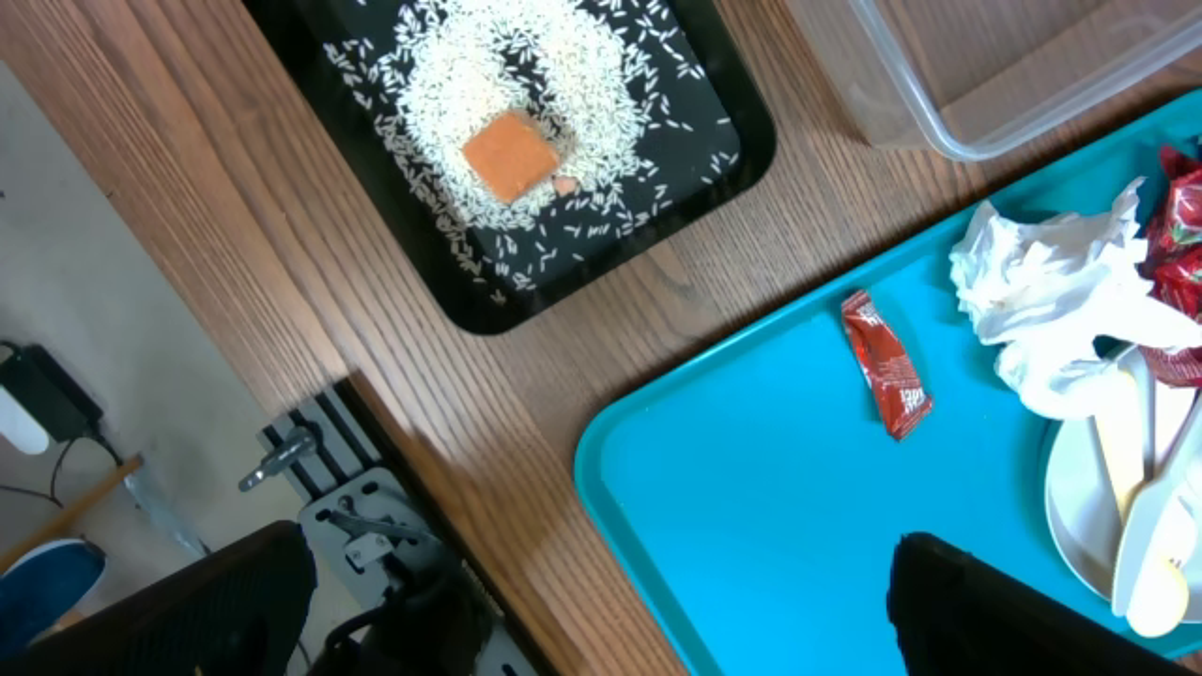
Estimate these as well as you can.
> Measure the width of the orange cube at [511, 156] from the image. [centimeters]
I'd say 3.7 cm.
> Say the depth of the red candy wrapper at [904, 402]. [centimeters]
Approximately 33.2 cm.
